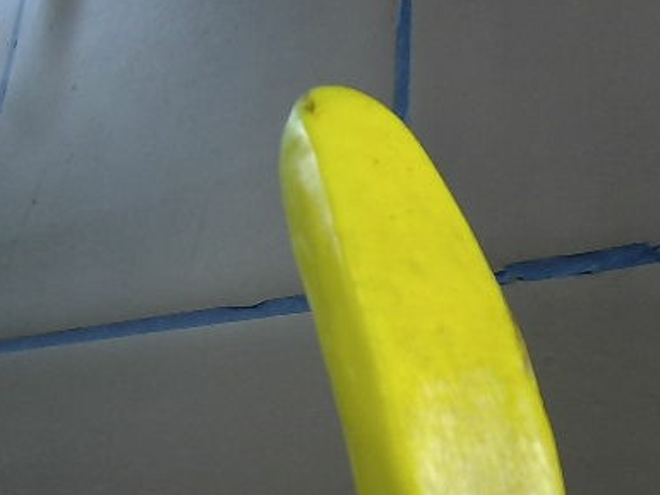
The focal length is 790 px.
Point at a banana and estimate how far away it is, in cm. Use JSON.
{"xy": [455, 461], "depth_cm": 11.6}
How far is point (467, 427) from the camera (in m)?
0.119
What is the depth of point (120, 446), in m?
0.465
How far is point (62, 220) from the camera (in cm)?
56.2
